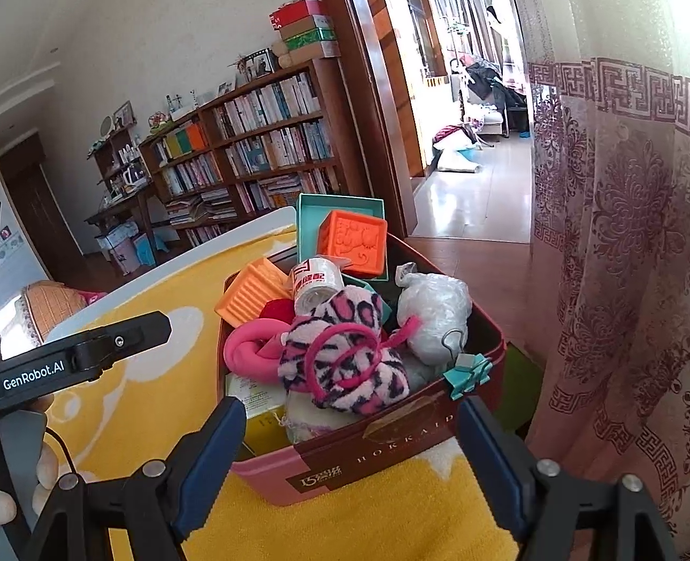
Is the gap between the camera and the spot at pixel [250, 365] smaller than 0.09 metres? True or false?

false

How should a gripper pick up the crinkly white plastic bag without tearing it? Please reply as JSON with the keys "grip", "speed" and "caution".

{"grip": "gentle pinch on a gathered fold of the plastic", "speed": "slow, lifting straight up", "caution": "thin plastic can tear or snag on nearby items"}

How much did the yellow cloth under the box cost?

The photo can't show what the yellow cloth cost.

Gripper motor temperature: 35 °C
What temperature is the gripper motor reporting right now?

35 °C

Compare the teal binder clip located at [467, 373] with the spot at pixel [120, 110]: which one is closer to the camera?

the teal binder clip located at [467, 373]

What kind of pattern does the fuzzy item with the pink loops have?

Dark animal-print spots

